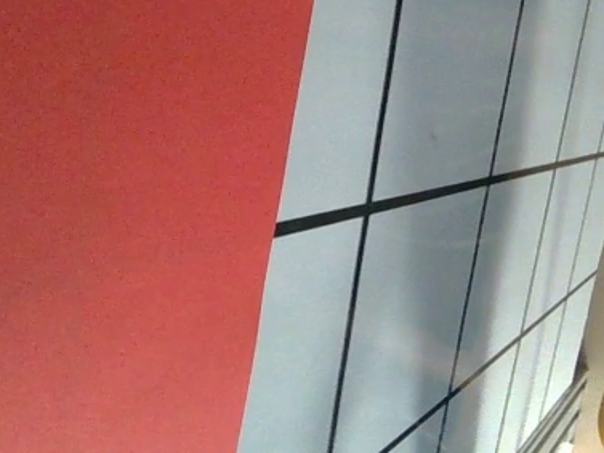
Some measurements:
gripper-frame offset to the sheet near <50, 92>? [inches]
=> 1.4 left / 1.5 up / 1.0 forward
